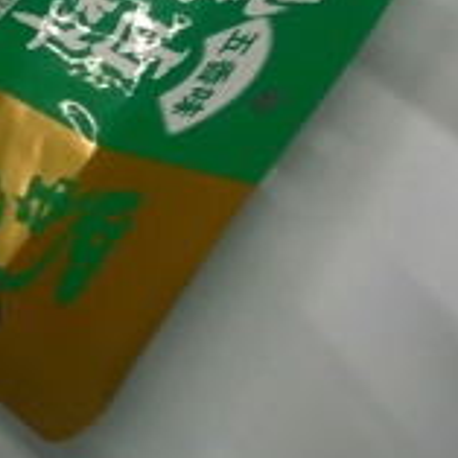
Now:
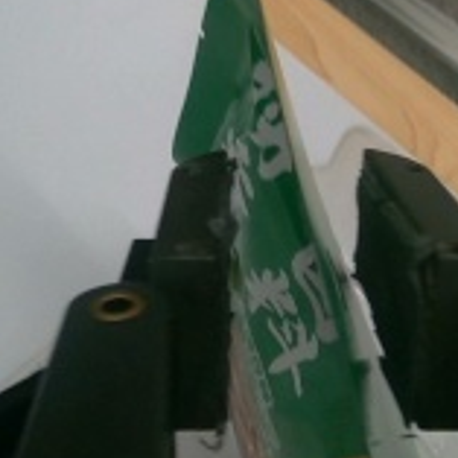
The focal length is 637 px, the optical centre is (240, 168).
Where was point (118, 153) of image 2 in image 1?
out of view
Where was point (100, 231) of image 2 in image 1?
out of view
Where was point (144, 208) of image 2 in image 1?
out of view
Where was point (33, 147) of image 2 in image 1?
out of view
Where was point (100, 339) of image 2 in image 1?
on the gripper
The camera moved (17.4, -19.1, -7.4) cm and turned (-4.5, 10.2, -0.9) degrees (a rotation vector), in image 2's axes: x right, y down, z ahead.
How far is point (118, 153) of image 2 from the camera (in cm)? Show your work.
Same point in image 1: out of view, so can't triangulate
Depth ≈ 34.6 cm
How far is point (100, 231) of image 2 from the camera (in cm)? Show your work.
Same point in image 1: out of view, so can't triangulate
Depth ≈ 32.2 cm
